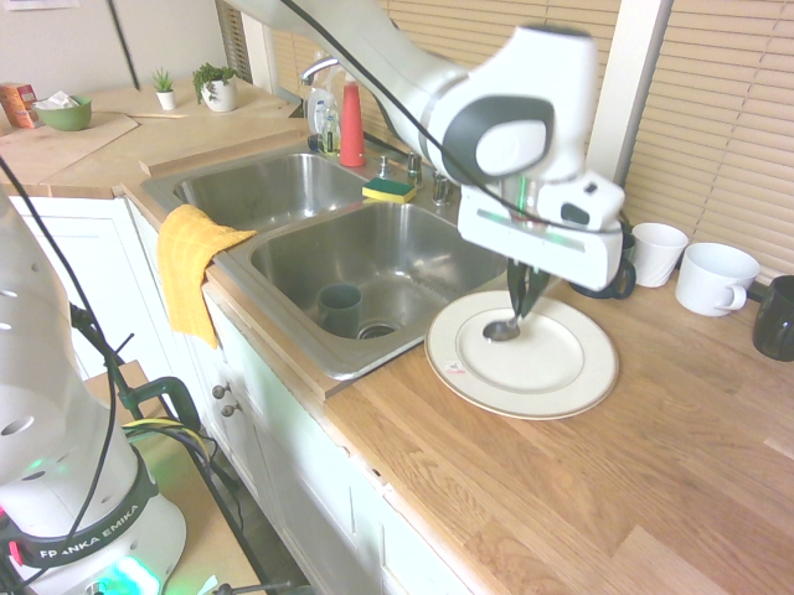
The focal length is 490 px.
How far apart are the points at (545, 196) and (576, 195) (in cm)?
3.2
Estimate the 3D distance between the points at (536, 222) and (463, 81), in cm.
17.6
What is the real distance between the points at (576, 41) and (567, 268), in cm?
22.9
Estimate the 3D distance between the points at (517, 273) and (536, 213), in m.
0.12
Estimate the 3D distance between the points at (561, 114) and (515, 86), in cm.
5.6
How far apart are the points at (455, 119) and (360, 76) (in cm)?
12.3
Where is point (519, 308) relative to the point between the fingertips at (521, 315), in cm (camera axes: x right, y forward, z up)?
-0.8, -2.0, 1.0
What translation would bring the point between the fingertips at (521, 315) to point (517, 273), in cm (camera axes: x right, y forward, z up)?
-1.7, -5.0, 5.4
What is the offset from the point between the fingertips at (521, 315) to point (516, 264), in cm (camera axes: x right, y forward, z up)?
-2.0, -5.6, 6.5
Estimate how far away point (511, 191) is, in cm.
51.2
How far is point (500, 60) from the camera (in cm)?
42.9
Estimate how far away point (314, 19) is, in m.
0.36
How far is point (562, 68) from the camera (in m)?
0.42
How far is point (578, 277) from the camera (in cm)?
54.0
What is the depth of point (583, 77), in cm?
43.3
